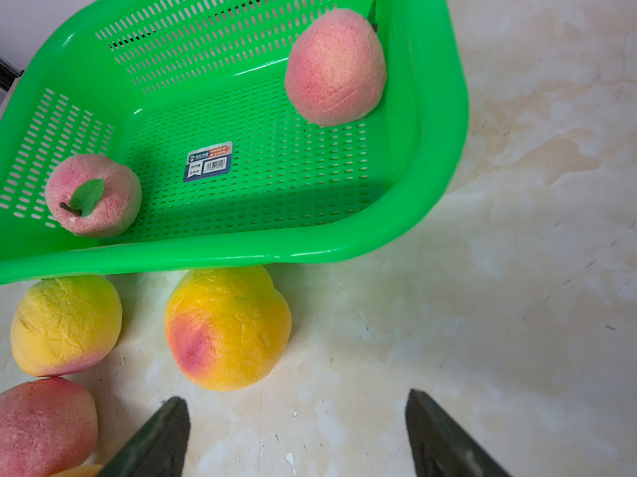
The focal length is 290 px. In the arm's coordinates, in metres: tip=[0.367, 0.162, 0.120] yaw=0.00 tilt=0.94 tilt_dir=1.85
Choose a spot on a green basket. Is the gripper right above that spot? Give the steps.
Green basket: pixel (156, 75)
Going straight down, the gripper lands at: (355, 401)
Error right in the image ≈ -0.197 m
Error up in the image ≈ 0.309 m
Image right, in the arm's axes = (cos(yaw), sin(yaw)) = (cos(0.00), sin(0.00)) = (1.000, 0.000)
Image up, in the arm's axes = (-sin(yaw), cos(yaw)) = (0.000, 1.000)
Move = error right * image right + error up * image up = -0.197 * (1.000, 0.000) + 0.309 * (0.000, 1.000) = (-0.197, 0.309) m
New position = tip + move = (0.367, 0.162) + (-0.197, 0.309) = (0.170, 0.471) m
Distance to move = sqrt((-0.197)^2 + 0.309^2) = 0.366 m
Lined up (within 0.02 m)? 0.366 >= 0.02, so no
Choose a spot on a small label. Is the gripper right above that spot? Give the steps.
Small label: pixel (208, 161)
Going straight down, the gripper lands at: (355, 401)
Error right in the image ≈ -0.135 m
Error up in the image ≈ 0.204 m
Image right, in the arm's axes = (cos(yaw), sin(yaw)) = (cos(0.00), sin(0.00)) = (1.000, 0.000)
Image up, in the arm's axes = (-sin(yaw), cos(yaw)) = (0.000, 1.000)
Move = error right * image right + error up * image up = -0.135 * (1.000, 0.000) + 0.204 * (0.000, 1.000) = (-0.135, 0.204) m
New position = tip + move = (0.367, 0.162) + (-0.135, 0.204) = (0.232, 0.366) m
Distance to move = sqrt((-0.135)^2 + 0.204^2) = 0.245 m
Lined up (within 0.02 m)? 0.245 >= 0.02, so no
